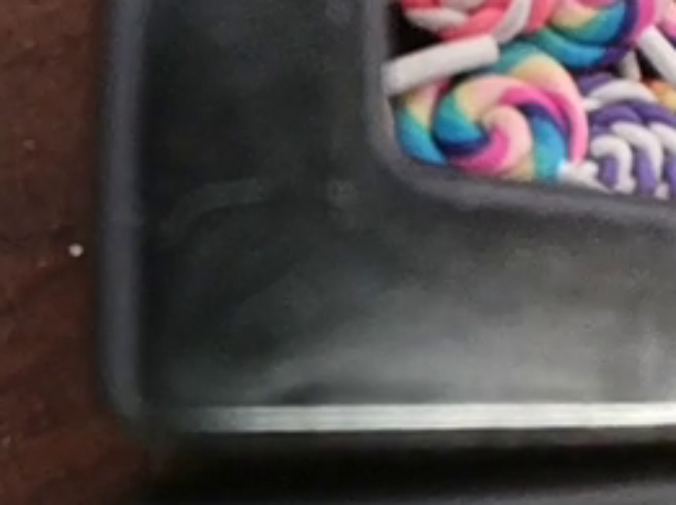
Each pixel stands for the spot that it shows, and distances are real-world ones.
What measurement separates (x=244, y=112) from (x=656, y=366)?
0.028 meters

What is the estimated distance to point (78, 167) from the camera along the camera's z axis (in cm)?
12.2

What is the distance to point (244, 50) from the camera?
4.5cm

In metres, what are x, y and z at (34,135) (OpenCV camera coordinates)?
(-0.043, -0.018, 0.119)

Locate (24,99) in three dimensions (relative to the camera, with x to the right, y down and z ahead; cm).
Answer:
(-4.4, -2.3, 11.8)

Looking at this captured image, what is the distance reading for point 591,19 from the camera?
111 mm

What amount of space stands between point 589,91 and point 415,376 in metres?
0.079

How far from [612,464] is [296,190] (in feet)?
0.083

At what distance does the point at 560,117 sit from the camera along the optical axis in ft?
0.359

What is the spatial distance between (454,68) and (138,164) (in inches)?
2.76

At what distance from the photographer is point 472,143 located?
105 mm

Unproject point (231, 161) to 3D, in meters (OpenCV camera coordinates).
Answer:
(-0.005, -0.005, 0.044)

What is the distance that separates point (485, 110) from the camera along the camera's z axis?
0.348ft

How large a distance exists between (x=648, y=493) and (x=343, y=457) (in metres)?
0.020

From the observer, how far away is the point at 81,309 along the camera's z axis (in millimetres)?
123

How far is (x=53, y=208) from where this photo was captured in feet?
0.396

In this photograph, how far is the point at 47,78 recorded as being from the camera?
0.392ft
